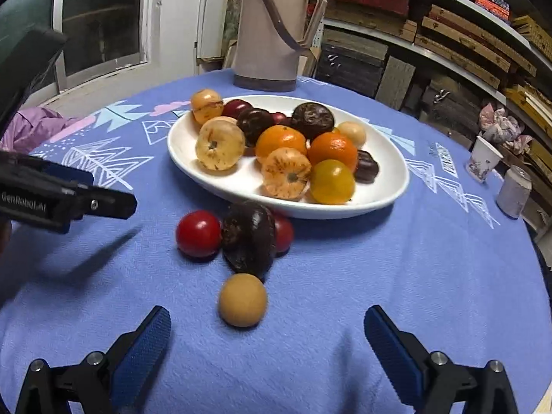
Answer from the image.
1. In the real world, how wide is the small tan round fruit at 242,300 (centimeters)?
Roughly 2.6 cm.
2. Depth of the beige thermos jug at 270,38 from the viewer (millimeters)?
Roughly 363 mm.
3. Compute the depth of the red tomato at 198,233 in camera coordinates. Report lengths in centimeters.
Roughly 14.0 cm.
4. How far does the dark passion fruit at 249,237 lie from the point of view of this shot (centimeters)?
Roughly 13.1 cm.
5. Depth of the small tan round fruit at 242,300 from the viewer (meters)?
Roughly 0.117 m.
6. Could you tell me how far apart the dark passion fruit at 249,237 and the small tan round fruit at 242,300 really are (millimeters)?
Roughly 35 mm.
